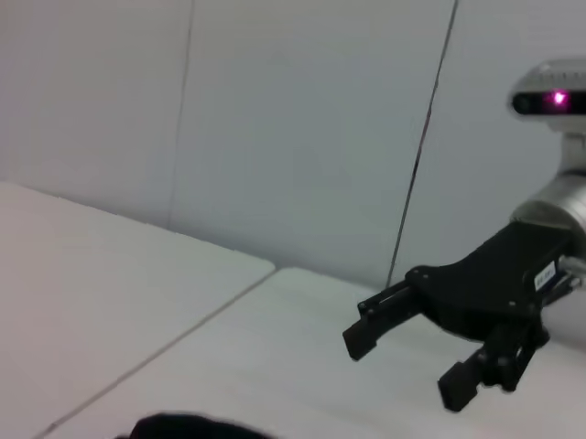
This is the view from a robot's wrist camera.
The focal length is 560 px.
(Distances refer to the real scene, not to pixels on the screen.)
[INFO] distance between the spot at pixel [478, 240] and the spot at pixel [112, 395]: 53.6 centimetres
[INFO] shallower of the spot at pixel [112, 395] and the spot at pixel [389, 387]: the spot at pixel [112, 395]
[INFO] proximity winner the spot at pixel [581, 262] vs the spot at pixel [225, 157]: the spot at pixel [581, 262]
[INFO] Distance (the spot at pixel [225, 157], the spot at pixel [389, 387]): 46.7 centimetres
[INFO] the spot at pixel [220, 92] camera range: 86.7 centimetres
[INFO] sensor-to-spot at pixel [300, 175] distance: 85.8 centimetres
